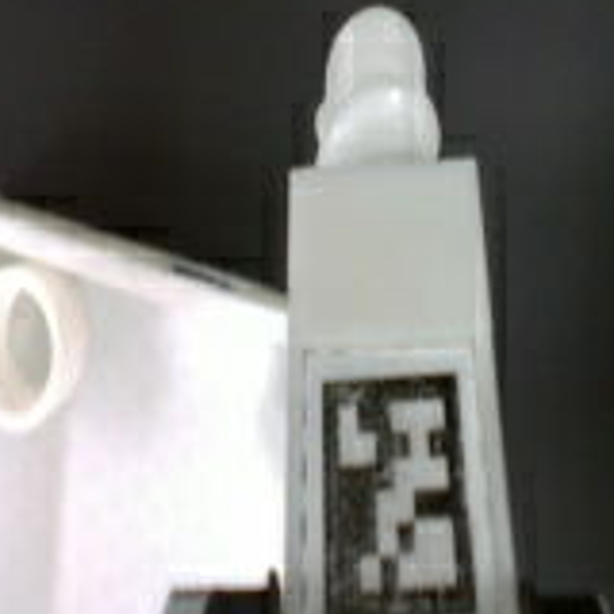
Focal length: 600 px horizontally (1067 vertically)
sensor-to-spot at (x=124, y=220) distance (centimetres): 24.3
viewer distance to the spot at (x=109, y=500) (centimetres): 24.7
the spot at (x=109, y=500) to the spot at (x=266, y=550) dist (centimetres): 6.3
the spot at (x=117, y=577) depth (centimetres): 25.0
